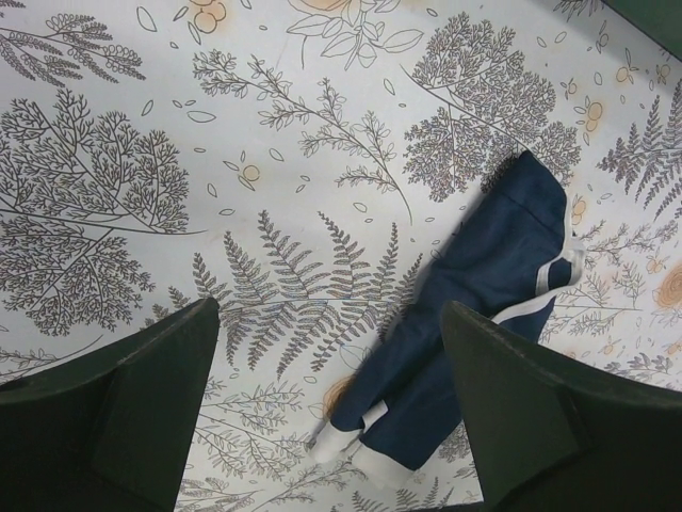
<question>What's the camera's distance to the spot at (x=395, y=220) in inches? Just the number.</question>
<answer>8.9</answer>
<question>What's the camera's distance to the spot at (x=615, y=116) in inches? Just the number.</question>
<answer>9.7</answer>
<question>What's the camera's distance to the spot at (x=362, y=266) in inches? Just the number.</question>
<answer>9.1</answer>
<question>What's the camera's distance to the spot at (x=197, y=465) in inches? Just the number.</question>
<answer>9.9</answer>
